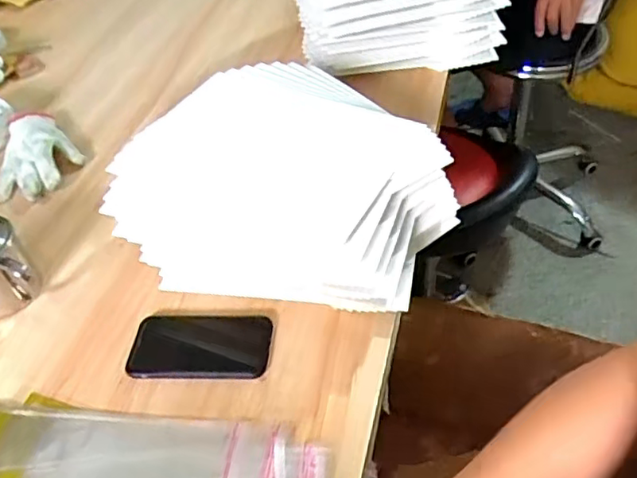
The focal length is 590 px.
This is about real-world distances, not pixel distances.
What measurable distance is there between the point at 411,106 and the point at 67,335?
2.283 feet

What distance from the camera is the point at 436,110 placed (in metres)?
1.092

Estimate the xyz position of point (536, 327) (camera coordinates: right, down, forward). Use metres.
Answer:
(0.386, 0.156, 1.030)

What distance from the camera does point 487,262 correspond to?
5.573 feet

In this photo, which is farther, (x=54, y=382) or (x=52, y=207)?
(x=52, y=207)

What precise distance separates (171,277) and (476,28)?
0.606m

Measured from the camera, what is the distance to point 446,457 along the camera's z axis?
125.0 cm

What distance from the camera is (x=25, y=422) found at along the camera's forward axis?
0.610 metres

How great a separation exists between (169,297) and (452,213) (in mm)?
352

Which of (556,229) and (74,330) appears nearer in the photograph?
(74,330)

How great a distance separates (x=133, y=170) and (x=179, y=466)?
0.304m

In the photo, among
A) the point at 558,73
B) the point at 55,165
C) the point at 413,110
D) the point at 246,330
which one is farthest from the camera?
the point at 558,73

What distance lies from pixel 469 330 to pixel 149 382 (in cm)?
62.5

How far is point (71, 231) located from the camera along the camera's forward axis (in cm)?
79.6

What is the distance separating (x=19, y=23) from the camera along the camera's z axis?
42.61 inches

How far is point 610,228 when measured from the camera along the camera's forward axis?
5.827ft

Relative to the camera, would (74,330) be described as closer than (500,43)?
Yes

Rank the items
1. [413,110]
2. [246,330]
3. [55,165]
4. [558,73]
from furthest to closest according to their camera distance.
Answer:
1. [558,73]
2. [413,110]
3. [55,165]
4. [246,330]

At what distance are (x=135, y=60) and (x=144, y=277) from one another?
618 mm

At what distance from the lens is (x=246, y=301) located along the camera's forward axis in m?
0.684

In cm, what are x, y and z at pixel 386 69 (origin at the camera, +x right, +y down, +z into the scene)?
(11.2, -27.9, 95.8)

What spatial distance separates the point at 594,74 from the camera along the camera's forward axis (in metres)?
1.817

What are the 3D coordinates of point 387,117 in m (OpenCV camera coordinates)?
(0.079, -0.139, 0.667)
